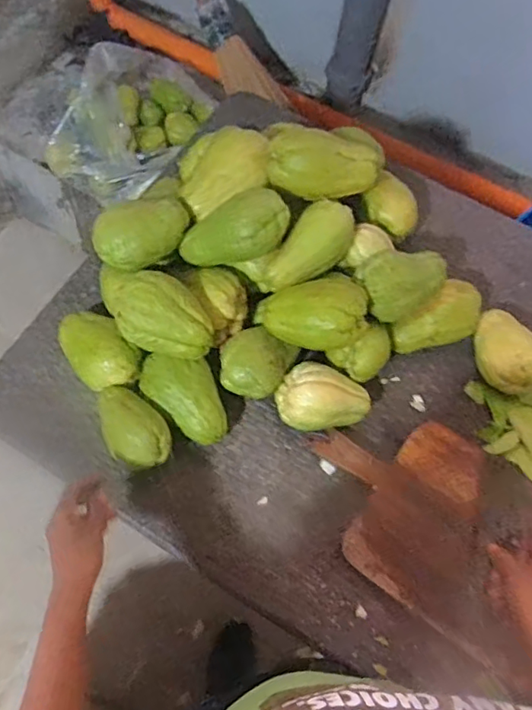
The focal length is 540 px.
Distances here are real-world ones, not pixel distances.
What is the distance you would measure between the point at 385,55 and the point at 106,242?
41.44 inches

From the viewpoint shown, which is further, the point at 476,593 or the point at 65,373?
the point at 65,373

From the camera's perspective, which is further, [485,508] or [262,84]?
[262,84]

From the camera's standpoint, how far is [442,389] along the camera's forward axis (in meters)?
0.807

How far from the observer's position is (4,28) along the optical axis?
1410 mm

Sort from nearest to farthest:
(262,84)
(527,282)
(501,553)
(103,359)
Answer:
1. (501,553)
2. (103,359)
3. (527,282)
4. (262,84)

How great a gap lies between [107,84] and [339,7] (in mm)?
553

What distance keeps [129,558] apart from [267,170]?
2.986 feet

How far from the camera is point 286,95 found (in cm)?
140.1

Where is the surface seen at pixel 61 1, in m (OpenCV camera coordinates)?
(-0.542, -0.918, 1.477)

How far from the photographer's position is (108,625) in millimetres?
1132

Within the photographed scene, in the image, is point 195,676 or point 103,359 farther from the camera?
point 195,676

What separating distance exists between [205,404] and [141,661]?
30.92 inches

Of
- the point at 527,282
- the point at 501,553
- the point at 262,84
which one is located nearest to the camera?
the point at 501,553

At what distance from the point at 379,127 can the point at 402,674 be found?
1327 millimetres

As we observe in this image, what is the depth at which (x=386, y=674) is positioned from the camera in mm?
636

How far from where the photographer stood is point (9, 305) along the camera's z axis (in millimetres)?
1703

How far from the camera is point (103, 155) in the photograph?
1.305 meters

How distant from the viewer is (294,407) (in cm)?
71.1

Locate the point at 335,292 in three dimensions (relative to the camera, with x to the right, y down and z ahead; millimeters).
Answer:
(83, -74, 688)

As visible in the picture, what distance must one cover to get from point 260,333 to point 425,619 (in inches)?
16.40

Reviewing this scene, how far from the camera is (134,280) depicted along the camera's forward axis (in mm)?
670

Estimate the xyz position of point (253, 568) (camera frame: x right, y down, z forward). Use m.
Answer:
(-0.017, 0.279, 0.680)
